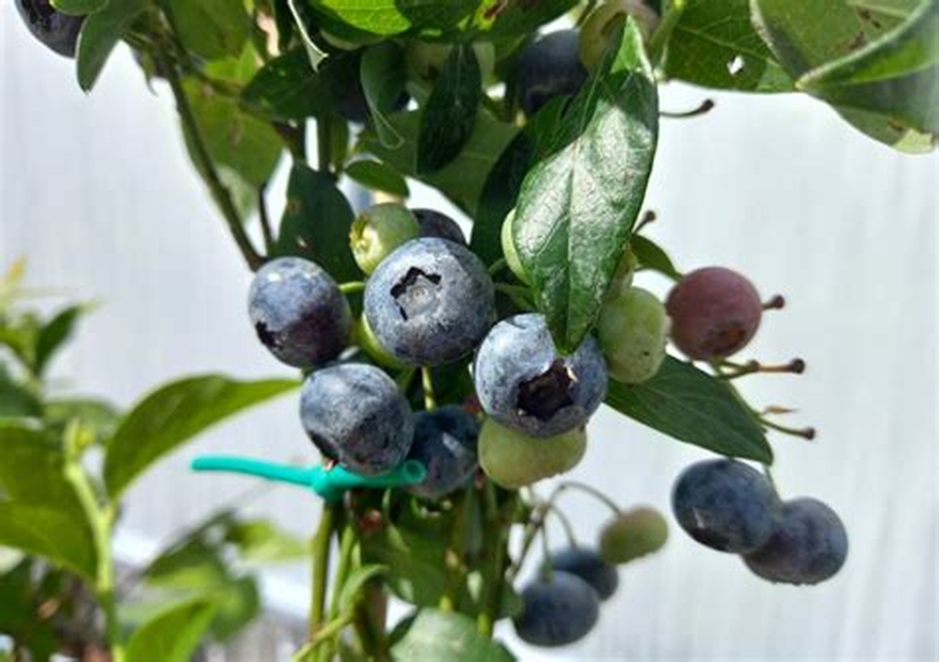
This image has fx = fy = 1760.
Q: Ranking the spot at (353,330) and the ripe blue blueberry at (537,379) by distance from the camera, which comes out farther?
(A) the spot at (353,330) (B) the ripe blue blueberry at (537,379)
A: A
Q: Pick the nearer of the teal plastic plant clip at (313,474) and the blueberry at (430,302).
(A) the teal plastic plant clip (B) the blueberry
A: B
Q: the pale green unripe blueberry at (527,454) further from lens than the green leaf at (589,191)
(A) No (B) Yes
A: B
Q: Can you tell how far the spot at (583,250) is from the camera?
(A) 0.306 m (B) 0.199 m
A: B
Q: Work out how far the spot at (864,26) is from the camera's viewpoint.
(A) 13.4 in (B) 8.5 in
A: B
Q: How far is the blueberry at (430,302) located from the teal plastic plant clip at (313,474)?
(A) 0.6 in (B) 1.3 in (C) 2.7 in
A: C
